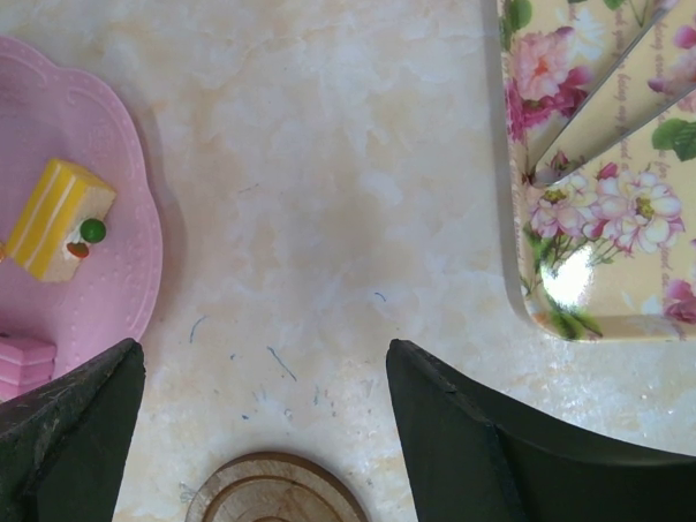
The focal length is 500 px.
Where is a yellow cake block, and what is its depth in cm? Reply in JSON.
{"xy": [72, 196], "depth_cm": 27.7}
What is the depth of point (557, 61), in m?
0.236
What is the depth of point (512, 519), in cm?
7.4
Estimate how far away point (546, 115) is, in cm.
23.8
